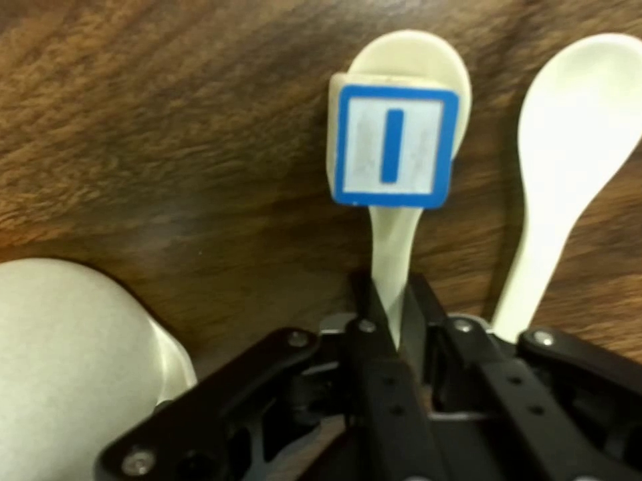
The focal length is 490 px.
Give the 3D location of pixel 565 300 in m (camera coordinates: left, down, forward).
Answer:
(-0.086, 0.021, 0.176)

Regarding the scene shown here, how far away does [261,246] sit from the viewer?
0.169 meters

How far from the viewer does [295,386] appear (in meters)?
0.116

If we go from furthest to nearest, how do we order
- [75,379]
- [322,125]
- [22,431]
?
[322,125]
[75,379]
[22,431]

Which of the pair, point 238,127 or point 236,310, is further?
point 236,310

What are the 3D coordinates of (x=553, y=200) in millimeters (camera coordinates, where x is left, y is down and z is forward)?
(-71, -12, 154)

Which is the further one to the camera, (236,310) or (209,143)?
(236,310)

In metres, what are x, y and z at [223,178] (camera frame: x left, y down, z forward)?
(0.032, -0.020, 0.160)

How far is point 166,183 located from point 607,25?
0.140 m

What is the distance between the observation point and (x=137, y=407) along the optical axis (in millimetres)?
151

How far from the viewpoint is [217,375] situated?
106 mm

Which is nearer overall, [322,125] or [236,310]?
[322,125]

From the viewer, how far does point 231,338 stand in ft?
0.600

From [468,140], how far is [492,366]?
3.06 inches

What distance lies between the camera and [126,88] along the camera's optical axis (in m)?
0.149

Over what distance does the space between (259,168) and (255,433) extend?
3.38 inches

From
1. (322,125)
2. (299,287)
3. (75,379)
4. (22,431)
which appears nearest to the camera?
(22,431)

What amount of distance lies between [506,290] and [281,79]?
0.101 meters

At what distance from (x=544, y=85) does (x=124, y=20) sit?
123 millimetres

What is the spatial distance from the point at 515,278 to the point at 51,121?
0.158 meters

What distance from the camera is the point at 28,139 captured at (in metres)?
0.155

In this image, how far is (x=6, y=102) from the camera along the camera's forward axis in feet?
0.495

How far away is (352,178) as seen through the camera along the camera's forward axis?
12.4 cm
